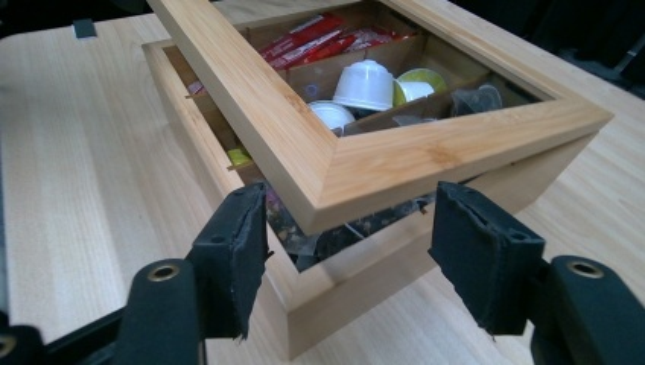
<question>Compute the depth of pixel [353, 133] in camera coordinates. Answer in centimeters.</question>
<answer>The depth is 20 cm.</answer>
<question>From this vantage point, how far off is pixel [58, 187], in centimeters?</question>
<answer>25 cm, roughly.</answer>
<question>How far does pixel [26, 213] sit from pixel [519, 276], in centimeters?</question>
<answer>The distance is about 29 cm.</answer>
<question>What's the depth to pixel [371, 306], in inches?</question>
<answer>It's about 8 in away.</answer>
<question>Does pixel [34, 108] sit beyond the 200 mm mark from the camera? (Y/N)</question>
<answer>Y</answer>
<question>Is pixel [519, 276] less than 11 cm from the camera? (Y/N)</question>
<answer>Y</answer>
